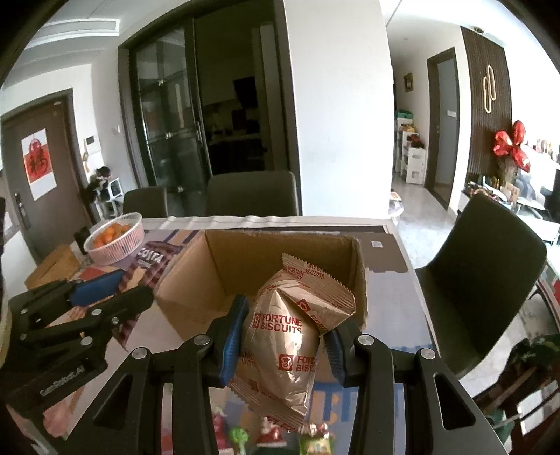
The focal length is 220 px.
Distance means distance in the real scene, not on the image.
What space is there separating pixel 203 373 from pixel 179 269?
0.230 metres

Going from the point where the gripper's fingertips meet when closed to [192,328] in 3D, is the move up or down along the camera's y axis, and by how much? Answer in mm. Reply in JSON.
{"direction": "down", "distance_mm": 64}

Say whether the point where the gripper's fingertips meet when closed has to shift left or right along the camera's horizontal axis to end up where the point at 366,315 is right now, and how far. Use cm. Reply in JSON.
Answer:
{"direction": "right", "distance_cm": 7.2}

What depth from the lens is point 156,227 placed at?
721mm

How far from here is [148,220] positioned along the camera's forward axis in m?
0.799

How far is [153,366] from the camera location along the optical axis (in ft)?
0.201

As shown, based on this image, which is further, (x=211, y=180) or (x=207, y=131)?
(x=207, y=131)

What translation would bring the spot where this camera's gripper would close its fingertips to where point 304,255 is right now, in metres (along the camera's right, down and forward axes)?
(0.029, -0.016, 0.176)

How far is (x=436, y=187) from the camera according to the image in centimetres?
274.7

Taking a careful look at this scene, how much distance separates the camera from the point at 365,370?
6.3 cm

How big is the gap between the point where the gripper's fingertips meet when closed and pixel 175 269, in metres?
0.190

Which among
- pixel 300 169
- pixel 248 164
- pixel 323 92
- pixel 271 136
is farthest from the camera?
pixel 248 164

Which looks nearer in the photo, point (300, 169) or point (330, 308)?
point (330, 308)

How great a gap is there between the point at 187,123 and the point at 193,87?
30.2cm

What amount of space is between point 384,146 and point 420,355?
135.9 centimetres

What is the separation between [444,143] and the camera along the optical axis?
2286mm

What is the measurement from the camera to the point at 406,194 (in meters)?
2.640

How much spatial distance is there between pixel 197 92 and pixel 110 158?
3.941 feet

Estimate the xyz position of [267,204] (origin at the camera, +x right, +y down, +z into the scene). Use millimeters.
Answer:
(-57, -133, 782)

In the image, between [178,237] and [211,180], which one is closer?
[178,237]

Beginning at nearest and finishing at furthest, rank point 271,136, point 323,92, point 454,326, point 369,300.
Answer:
point 369,300 < point 454,326 < point 323,92 < point 271,136

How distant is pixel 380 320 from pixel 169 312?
321mm

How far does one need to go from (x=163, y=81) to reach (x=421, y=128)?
3585mm

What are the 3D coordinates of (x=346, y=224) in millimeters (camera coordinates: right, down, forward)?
(182, -46, 603)

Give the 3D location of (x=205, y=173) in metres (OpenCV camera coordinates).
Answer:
(-0.623, -0.541, 1.602)

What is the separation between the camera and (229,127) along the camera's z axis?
2.287 metres

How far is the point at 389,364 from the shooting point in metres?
0.059
